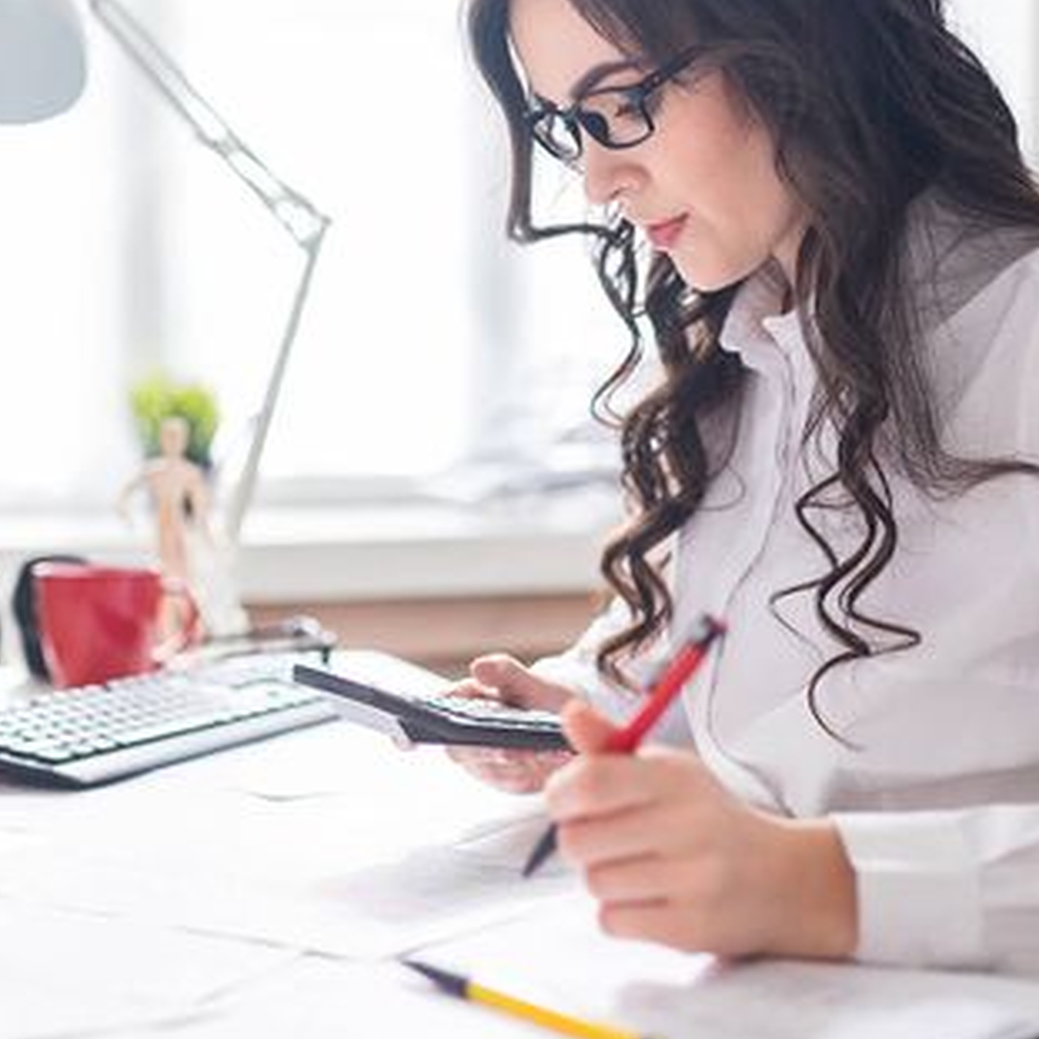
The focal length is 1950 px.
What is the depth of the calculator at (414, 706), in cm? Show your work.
Opposite edges: (291, 680), (569, 743)
True size: about 15.8 cm
Apparent size = sqrt((569 - 291)^2 + (743 - 680)^2) = 285 px
Depth = focal length * true size / apparent size = 1950 * 15.8 / 285 = 108.1 cm
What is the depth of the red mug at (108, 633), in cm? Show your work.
Opposite edges: (37, 625), (183, 626)
True size: about 11.7 cm
Apparent size = sqrt((183 - 37)^2 + (626 - 625)^2) = 146 px
Depth = focal length * true size / apparent size = 1950 * 11.7 / 146 = 156.3 cm
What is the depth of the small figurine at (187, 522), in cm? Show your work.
Opposite edges: (161, 418), (212, 639)
True size: about 21.0 cm
Apparent size = sqrt((212 - 161)^2 + (639 - 418)^2) = 227 px
Depth = focal length * true size / apparent size = 1950 * 21.0 / 227 = 180.4 cm
